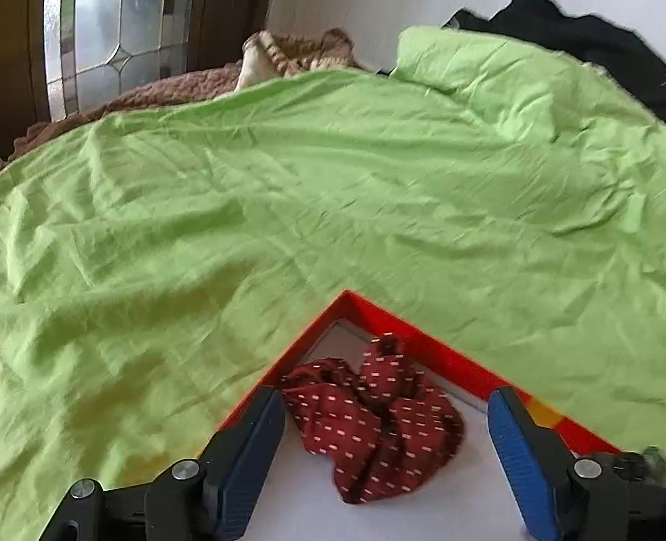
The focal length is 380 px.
1. Please tell me the depth of the point at (649, 115) as seen from the camera. (Unit: cm) Roughly is fine.
38
2. Compared with the point at (657, 79), is the point at (147, 228) closer to the camera?
yes
3. how far away is the point at (339, 123) from the camera in this shot
(Unit: cm) Roughly is fine.
39
